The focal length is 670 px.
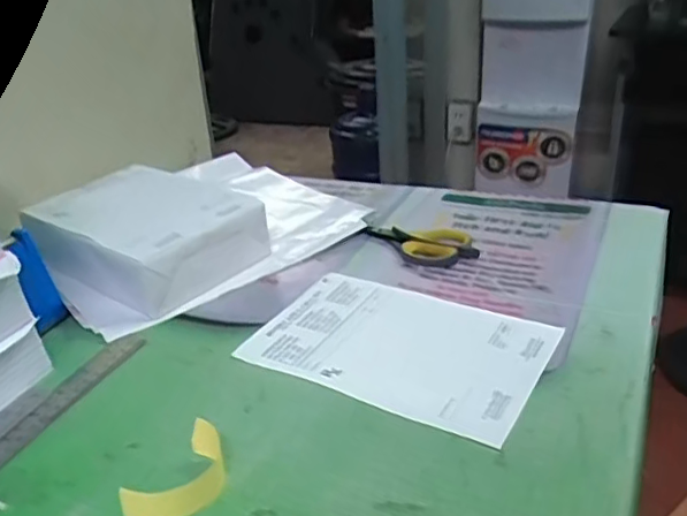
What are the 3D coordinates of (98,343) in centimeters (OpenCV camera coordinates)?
(-19.4, 6.8, 53.1)

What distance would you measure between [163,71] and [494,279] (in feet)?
1.796

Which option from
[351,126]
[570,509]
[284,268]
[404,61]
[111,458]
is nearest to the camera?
[570,509]

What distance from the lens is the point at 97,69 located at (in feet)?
2.857

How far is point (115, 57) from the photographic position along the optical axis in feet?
2.846

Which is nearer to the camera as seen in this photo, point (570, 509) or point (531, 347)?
point (570, 509)

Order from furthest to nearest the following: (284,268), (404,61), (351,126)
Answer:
(351,126), (404,61), (284,268)

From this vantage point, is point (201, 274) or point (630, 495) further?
point (201, 274)

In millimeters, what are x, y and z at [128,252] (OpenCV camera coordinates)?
(-175, -4, 544)

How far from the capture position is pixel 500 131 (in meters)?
1.732

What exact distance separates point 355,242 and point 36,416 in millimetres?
309

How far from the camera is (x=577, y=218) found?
0.645 m

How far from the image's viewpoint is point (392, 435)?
422mm

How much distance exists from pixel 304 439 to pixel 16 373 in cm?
22.0

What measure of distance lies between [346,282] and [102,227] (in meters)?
0.216

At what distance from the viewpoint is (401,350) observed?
1.598ft

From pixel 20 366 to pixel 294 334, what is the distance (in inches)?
7.81

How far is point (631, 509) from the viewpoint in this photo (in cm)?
36.5

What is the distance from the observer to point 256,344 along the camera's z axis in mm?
509

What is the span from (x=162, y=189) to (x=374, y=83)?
48.00 inches

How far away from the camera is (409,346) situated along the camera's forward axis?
490 mm

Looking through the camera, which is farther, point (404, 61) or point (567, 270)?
point (404, 61)

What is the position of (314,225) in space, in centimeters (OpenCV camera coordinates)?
(-2.9, -3.3, 67.5)
